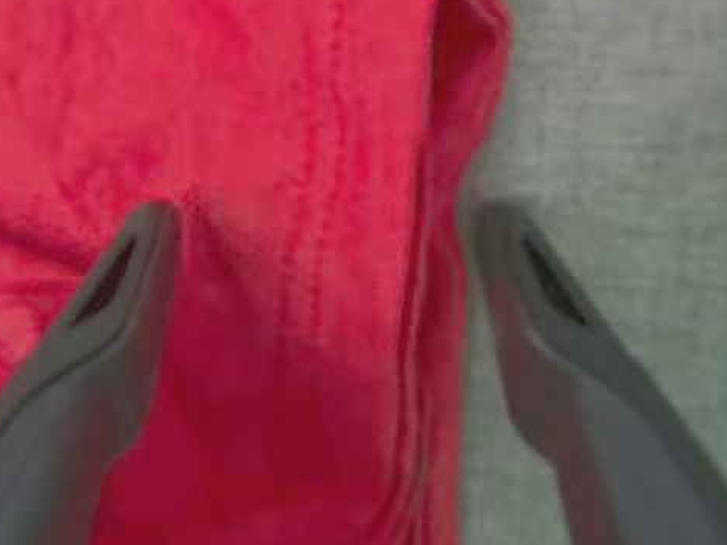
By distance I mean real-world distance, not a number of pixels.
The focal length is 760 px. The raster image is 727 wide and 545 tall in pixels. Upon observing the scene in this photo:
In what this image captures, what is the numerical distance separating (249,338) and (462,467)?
37 mm

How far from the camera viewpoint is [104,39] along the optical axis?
117 mm

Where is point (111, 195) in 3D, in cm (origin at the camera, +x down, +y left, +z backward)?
(-1.3, 4.2, -12.2)

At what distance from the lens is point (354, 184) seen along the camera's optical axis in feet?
0.336

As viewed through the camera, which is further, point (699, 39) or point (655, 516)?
point (699, 39)

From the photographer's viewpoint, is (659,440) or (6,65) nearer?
(659,440)

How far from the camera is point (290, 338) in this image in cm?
11.4

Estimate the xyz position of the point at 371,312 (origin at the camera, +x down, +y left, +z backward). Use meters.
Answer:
(0.005, -0.001, -0.107)

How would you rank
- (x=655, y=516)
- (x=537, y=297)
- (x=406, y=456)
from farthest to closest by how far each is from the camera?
(x=406, y=456) → (x=537, y=297) → (x=655, y=516)

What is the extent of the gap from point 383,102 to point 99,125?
52mm

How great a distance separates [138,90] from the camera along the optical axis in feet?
0.382

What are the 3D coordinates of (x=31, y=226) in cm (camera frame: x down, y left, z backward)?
(-0.8, 6.0, -13.1)

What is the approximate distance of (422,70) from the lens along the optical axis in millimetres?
92

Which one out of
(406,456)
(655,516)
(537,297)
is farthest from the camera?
(406,456)

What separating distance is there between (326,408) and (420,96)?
0.049 meters

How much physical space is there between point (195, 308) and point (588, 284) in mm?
58

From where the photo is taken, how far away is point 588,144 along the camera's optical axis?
0.334 feet

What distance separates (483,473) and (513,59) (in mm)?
61

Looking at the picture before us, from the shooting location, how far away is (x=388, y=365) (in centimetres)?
10.8

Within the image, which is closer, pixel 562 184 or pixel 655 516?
pixel 655 516

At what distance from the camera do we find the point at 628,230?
0.102 metres

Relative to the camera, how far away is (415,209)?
10.1 cm
